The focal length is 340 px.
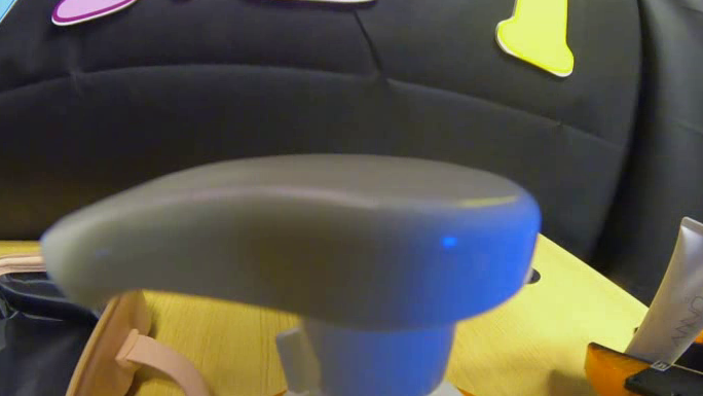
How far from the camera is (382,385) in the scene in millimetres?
60

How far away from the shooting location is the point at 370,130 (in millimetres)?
362

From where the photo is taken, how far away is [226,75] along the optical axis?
0.295 m

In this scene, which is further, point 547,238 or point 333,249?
point 547,238

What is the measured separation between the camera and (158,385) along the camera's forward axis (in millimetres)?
169

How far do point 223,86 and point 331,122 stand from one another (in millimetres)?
122

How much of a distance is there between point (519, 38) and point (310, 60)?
0.875 feet

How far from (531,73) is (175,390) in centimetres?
53.6

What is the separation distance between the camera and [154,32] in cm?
24.6

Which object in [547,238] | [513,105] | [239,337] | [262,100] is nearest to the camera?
[239,337]

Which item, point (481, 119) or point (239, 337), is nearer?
point (239, 337)

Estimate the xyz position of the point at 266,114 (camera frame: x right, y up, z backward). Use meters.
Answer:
(-0.088, 0.098, -0.327)

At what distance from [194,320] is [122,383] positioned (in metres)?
0.114

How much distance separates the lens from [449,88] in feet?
1.172

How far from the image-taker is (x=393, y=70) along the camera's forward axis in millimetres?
334

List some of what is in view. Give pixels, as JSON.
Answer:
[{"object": "pump bottle", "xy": [344, 311]}]

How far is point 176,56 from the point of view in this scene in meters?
0.268

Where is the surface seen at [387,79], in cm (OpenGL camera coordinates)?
(3.6, 14.6, -33.7)
